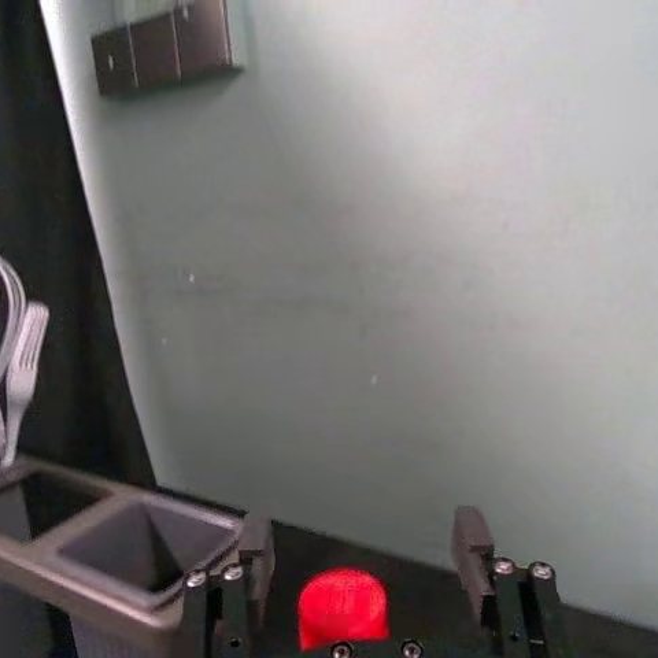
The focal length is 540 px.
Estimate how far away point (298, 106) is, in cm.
72.3
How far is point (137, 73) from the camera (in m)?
0.79
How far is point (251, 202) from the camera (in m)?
0.80
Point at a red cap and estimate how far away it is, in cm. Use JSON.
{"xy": [343, 602], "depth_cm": 17.9}
